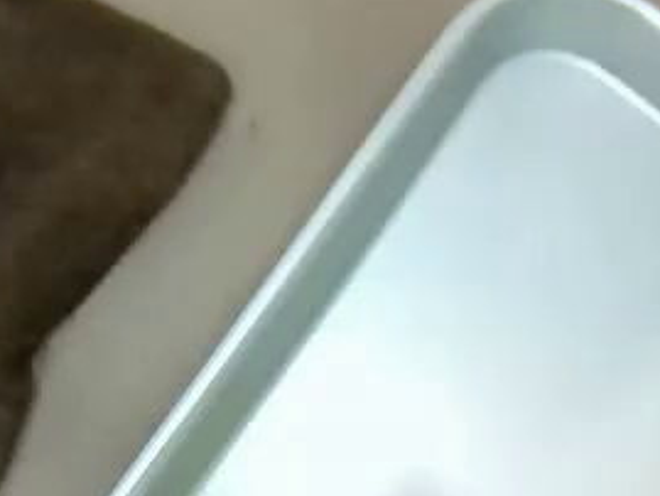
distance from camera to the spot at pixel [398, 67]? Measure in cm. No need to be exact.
approximately 28 cm
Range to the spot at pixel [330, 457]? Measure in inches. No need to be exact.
approximately 10 in
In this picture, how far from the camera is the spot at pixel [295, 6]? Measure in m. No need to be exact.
approximately 0.28 m
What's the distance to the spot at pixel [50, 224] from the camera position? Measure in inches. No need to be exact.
approximately 9 in
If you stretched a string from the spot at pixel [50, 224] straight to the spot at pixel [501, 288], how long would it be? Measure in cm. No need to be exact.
approximately 13 cm
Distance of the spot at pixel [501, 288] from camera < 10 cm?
no
